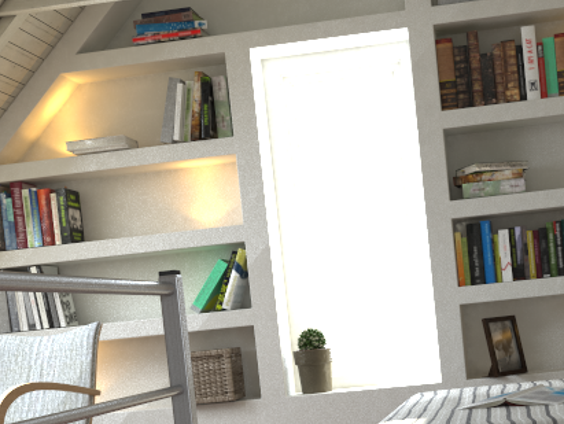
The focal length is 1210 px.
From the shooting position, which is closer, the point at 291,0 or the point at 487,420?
the point at 487,420

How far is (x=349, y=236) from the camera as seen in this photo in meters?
4.96

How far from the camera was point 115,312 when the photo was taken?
4.96 m

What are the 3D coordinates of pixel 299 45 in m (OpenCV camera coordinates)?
(0.07, -0.62, 4.74)

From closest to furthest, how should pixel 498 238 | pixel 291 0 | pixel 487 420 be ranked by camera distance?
pixel 487 420
pixel 498 238
pixel 291 0

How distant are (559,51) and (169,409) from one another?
1996 mm

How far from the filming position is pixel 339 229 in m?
4.97

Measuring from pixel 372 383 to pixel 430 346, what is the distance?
0.89ft

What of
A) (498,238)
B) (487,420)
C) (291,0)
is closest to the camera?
(487,420)

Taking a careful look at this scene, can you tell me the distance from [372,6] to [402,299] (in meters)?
1.15

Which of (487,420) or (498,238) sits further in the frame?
(498,238)

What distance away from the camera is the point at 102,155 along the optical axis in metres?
4.80

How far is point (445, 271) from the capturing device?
451 centimetres

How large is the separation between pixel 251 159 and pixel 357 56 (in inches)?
23.4

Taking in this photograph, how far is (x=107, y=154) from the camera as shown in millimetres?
4801

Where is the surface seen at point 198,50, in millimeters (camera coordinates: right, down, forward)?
(-311, -601, 4757)

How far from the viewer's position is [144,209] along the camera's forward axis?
4.97m

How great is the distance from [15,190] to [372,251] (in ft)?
4.68

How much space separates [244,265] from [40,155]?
0.99 m

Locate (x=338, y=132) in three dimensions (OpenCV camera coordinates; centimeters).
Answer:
(23, -32, 500)

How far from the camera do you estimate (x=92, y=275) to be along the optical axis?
4.99m

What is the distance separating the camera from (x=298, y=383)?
4791 millimetres
